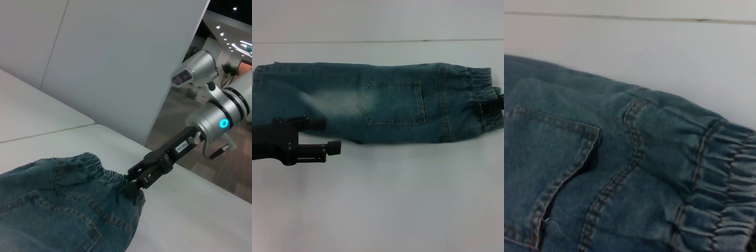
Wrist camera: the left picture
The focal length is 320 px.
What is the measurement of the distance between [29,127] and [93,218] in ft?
1.104

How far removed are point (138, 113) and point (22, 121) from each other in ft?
1.080

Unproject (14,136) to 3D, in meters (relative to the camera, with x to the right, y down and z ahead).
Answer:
(-0.211, 0.020, 0.599)

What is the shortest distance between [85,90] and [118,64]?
0.124 meters

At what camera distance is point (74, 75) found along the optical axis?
0.935 meters

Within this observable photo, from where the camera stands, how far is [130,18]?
2.805ft

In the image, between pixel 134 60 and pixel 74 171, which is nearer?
pixel 74 171

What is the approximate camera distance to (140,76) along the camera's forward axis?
869 mm

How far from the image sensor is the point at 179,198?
0.630m

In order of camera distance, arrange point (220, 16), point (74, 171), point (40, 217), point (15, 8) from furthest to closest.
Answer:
point (220, 16) → point (15, 8) → point (74, 171) → point (40, 217)

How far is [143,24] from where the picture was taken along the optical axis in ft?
2.776

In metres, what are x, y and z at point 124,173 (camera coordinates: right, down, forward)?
(-0.004, 0.094, 0.639)

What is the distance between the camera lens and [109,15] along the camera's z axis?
2.861ft

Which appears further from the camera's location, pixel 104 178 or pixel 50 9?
pixel 50 9

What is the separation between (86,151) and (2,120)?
0.184 meters

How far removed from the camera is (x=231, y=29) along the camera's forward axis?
5395 millimetres

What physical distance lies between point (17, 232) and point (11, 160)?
0.642 ft

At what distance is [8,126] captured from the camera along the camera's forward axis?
636 millimetres

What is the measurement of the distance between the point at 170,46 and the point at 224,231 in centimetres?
47.3

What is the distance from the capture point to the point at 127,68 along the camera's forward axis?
2.881ft

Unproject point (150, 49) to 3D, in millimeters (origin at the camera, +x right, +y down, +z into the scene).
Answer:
(64, -202, 850)

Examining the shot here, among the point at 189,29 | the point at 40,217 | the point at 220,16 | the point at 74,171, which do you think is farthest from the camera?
the point at 220,16

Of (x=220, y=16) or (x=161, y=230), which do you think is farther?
(x=220, y=16)
